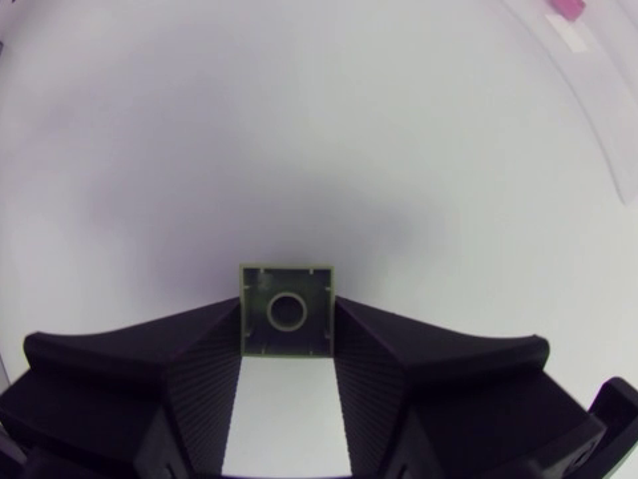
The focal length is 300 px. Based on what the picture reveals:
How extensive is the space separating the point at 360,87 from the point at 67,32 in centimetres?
24.8

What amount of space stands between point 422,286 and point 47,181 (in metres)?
0.215

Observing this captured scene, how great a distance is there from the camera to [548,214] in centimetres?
12.8

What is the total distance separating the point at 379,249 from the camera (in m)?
0.125

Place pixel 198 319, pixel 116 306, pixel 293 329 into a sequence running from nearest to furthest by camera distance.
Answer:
1. pixel 198 319
2. pixel 293 329
3. pixel 116 306

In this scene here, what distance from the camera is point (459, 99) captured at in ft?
0.439

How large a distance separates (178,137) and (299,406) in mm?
136

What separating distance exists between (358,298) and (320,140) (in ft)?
0.230

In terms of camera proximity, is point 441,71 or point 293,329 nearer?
point 293,329

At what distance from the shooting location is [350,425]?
76mm

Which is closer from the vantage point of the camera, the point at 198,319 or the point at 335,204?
the point at 198,319

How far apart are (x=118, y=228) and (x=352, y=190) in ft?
0.369

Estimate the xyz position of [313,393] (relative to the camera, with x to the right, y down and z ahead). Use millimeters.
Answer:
(-1, 66, 118)

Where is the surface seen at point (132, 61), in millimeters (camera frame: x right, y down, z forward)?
(-111, -108, 134)

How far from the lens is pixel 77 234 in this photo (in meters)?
0.123

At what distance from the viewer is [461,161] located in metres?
0.130

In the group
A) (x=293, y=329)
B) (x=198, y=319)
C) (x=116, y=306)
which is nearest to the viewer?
(x=198, y=319)

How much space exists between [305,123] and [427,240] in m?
0.075

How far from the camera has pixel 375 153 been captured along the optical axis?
0.425 feet

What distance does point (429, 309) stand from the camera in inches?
4.84

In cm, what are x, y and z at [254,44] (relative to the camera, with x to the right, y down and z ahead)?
(-3.3, -10.4, 13.5)

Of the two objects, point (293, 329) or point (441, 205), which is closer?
point (293, 329)

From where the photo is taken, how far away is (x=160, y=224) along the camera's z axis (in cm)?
12.4
